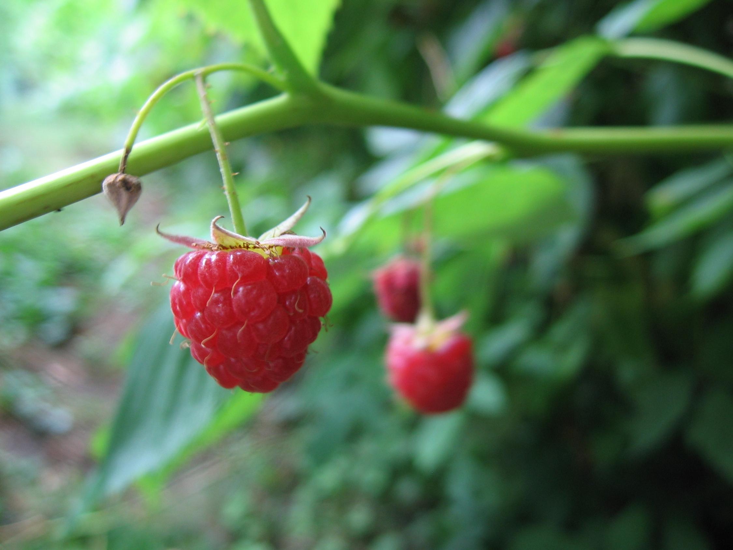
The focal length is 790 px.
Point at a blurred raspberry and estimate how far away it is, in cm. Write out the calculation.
Location: (399, 289)
Endpoints: (396, 257), (401, 322)
Size in pixels = √((401 - 396)² + (322 - 257)²) = 65 px
Actual size ≈ 1.5 cm
Distance from the camera = focal length · actual size / size in pixels = 790 · 1.5 / 65 = 18.2 cm
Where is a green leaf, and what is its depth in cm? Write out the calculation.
Location: (156, 410)
Endpoints: (87, 508), (185, 350)
Size in pixels = √((185 - 87)² + (508 - 350)²) = 186 px
Actual size ≈ 3.8 cm
Distance from the camera = focal length · actual size / size in pixels = 790 · 3.8 / 186 = 16.1 cm
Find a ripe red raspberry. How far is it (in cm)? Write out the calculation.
Location: (251, 304)
Endpoints: (245, 389), (253, 239)
Size in pixels = √((253 - 245)² + (389 - 239)²) = 150 px
Actual size ≈ 1.9 cm
Distance from the camera = focal length · actual size / size in pixels = 790 · 1.9 / 150 = 10.0 cm
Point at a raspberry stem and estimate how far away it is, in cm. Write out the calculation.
Location: (181, 79)
Endpoints: (125, 138), (259, 67)
Size in pixels = √((259 - 125)² + (138 - 67)²) = 152 px
Actual size ≈ 1.8 cm
Distance from the camera = focal length · actual size / size in pixels = 790 · 1.8 / 152 = 9.4 cm
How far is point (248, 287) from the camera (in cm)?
10.1
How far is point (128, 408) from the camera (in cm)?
16.5
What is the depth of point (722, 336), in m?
0.239
